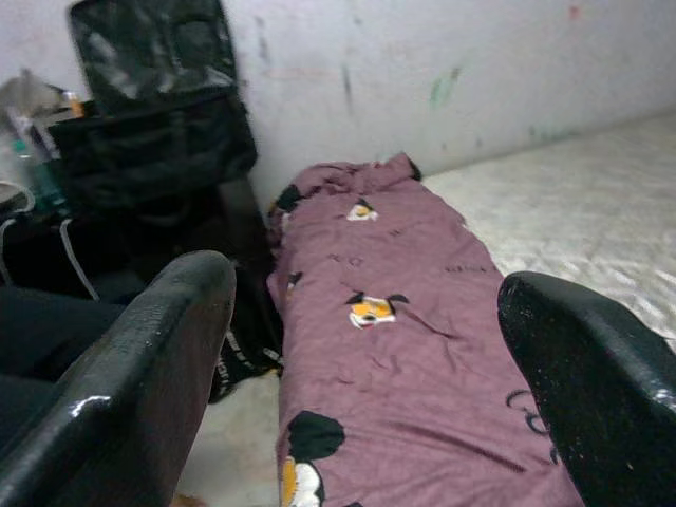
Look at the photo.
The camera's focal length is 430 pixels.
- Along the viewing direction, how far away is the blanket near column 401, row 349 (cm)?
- Its depth is about 67.5 cm.
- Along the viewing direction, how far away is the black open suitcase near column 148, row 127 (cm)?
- Its depth is about 94.6 cm.
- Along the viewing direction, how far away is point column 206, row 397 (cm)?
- Its depth is about 8.8 cm.
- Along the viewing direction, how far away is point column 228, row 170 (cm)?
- Its depth is about 102.8 cm.
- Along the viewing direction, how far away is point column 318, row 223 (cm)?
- Its depth is about 118.0 cm.
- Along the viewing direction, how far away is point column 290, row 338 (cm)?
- Its depth is about 81.3 cm.
